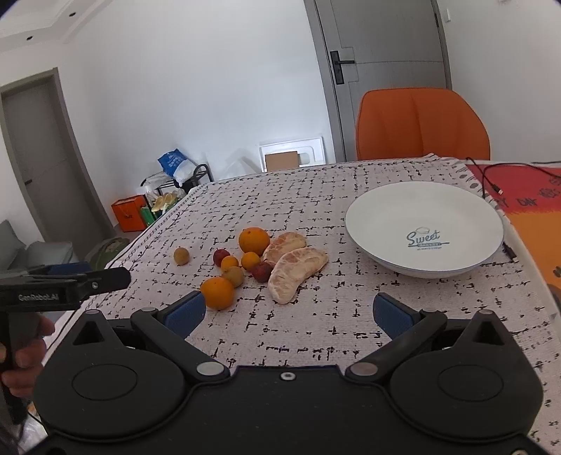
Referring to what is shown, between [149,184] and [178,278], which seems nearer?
[178,278]

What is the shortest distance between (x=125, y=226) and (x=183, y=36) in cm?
191.3

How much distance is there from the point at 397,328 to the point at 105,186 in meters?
3.048

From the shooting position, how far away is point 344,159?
5.743 feet

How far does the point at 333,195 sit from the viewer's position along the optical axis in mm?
454

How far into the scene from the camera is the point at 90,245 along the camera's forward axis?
2.193 meters

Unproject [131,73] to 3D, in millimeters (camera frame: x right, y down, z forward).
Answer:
(-1354, -1361, 1635)

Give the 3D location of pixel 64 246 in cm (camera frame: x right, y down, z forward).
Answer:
(-139.7, 9.2, 117.8)

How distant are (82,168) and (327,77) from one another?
2.457m

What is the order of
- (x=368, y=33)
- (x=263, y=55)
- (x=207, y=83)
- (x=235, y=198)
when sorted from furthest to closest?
(x=207, y=83) > (x=263, y=55) > (x=368, y=33) > (x=235, y=198)

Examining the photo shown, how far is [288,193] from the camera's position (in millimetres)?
503

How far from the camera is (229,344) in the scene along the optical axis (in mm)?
236

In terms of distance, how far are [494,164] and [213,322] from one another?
2.119ft

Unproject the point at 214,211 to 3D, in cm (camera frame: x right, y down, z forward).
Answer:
(-14.9, -4.0, 51.2)

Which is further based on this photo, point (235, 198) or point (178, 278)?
point (235, 198)

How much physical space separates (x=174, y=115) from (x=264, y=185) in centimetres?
172.9

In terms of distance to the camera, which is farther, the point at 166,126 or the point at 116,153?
the point at 116,153

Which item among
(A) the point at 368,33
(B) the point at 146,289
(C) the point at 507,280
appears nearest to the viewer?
(C) the point at 507,280

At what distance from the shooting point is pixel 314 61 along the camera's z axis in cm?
144.0

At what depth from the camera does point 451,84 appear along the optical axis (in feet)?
4.184

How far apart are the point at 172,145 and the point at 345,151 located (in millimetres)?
1403

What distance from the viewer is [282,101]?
5.380 feet

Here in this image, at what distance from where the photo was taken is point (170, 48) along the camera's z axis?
150.1cm
